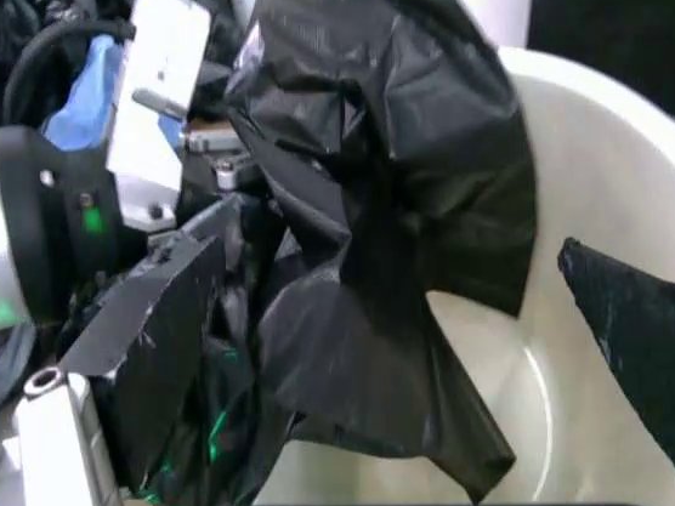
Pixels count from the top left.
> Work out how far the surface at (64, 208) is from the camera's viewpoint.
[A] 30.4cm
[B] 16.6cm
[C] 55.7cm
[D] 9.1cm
[B] 16.6cm
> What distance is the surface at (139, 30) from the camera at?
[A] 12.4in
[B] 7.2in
[B] 7.2in
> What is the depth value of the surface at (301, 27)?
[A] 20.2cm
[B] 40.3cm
[A] 20.2cm
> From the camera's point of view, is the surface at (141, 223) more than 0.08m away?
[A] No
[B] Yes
[B] Yes
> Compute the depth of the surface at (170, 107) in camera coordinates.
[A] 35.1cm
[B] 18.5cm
[B] 18.5cm
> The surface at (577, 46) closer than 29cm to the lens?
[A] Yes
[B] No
[B] No
